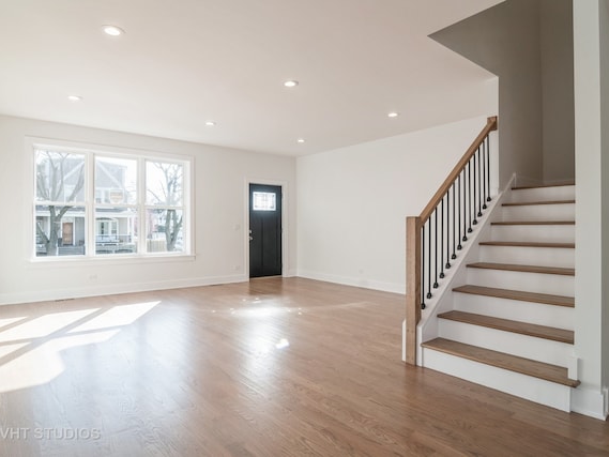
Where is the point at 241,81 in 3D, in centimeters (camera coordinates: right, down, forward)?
(-67, -155, 387)

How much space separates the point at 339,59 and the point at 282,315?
9.74 feet

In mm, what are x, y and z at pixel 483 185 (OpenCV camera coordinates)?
(1998, -481, 4209)

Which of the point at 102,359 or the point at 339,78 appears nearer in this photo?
the point at 102,359

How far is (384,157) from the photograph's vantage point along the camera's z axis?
648 cm

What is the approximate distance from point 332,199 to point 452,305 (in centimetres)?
448

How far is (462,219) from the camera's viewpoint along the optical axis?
4673mm

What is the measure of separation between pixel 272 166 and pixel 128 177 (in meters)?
2.92

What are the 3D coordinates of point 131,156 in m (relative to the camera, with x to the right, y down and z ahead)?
(-2.95, -1.22, 6.15)

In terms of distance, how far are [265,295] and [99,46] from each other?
4.02 meters

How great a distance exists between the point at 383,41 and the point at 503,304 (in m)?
2.33

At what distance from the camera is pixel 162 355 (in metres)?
3.13

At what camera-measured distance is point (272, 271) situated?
8056mm

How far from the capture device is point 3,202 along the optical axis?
496cm

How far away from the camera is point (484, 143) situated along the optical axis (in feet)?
13.8

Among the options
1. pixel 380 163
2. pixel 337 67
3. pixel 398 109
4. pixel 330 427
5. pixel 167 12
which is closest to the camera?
pixel 330 427

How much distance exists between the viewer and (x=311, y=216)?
26.1ft

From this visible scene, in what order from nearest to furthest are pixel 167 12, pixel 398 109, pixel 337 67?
pixel 167 12
pixel 337 67
pixel 398 109

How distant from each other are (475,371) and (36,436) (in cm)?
276

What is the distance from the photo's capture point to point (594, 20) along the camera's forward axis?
7.53 feet

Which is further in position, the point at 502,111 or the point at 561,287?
the point at 502,111

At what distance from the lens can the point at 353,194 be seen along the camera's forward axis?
276 inches

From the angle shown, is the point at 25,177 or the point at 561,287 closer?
the point at 561,287
